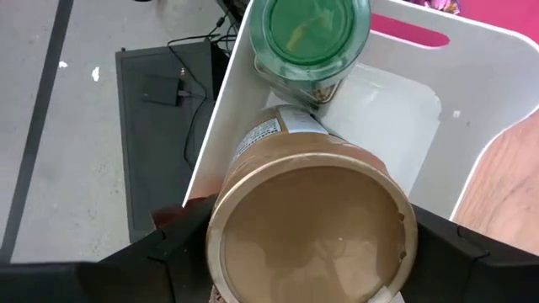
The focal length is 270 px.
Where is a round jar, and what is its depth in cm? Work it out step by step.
Pixel: (307, 38)
Opposite edges: (253, 52), (360, 52)
Size in pixels = 360 - 253 = 107 px
Real size ≈ 3.8 cm
Distance = focal length · real size / size in pixels = 270 · 3.8 / 107 = 9.6 cm
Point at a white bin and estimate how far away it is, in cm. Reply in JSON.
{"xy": [404, 109], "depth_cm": 19.3}
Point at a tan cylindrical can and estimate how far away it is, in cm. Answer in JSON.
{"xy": [312, 227], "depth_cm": 8.3}
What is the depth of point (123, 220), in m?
1.16
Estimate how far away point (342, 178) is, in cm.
7.6
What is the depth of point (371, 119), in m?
0.20
